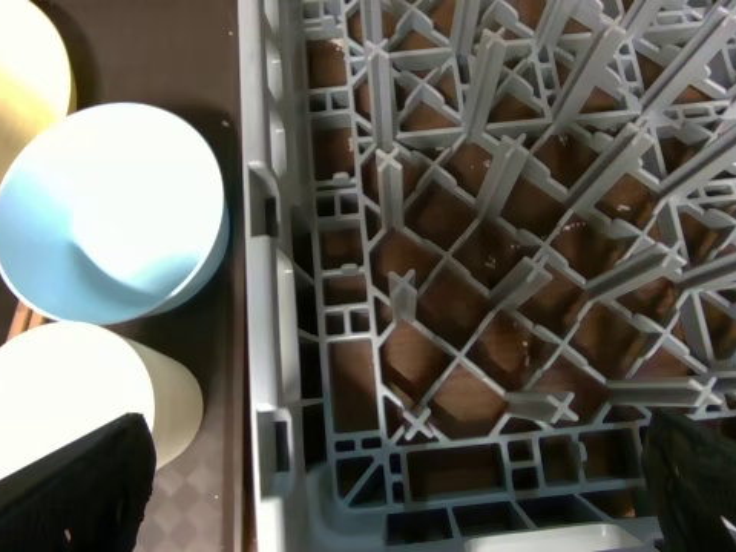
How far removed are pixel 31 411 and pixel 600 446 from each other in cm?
26.1

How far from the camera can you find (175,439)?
237 millimetres

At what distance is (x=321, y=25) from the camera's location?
0.312m

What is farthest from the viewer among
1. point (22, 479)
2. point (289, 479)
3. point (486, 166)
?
point (486, 166)

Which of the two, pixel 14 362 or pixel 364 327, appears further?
pixel 364 327

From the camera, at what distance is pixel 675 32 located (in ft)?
0.953

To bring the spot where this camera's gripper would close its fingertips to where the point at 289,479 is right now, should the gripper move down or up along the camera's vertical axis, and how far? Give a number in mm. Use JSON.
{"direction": "down", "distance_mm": 41}

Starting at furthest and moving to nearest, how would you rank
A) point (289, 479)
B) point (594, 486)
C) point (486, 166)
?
1. point (486, 166)
2. point (594, 486)
3. point (289, 479)

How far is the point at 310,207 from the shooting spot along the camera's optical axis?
0.902 ft

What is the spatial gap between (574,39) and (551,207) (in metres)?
0.108

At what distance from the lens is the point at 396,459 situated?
0.249 meters

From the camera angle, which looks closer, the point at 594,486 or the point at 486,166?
the point at 594,486

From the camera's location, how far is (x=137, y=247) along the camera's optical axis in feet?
0.961

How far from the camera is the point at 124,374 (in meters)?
0.202

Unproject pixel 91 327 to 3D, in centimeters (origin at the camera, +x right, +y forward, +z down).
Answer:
(-11.0, 20.1, 2.0)

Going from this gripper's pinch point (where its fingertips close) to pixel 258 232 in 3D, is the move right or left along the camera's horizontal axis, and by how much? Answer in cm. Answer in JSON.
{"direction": "left", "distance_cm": 4.6}

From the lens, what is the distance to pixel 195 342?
28.1 centimetres

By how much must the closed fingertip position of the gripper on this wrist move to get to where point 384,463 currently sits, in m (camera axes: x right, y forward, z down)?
(0.005, 0.151, 0.058)

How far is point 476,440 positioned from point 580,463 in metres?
0.054

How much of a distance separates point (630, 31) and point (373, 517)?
0.310 meters

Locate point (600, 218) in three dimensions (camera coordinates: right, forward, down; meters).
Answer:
(0.130, 0.273, -0.032)

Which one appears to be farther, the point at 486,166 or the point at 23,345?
the point at 486,166

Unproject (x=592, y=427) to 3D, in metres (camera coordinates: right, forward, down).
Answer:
(0.115, 0.250, 0.077)

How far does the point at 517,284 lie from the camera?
0.734 feet

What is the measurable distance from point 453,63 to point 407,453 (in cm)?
22.5

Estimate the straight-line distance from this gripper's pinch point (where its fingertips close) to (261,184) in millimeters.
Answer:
140

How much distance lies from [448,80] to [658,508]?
0.264 m
